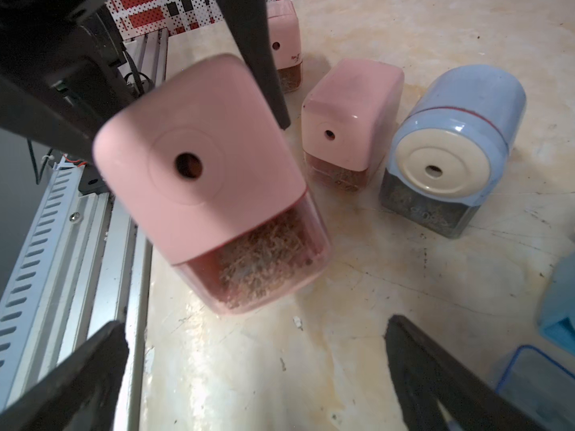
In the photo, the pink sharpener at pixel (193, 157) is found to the left of the gripper.
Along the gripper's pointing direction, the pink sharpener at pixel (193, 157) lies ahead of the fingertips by 0.011 m.
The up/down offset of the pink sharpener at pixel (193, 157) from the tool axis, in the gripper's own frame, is 0.060 m up.
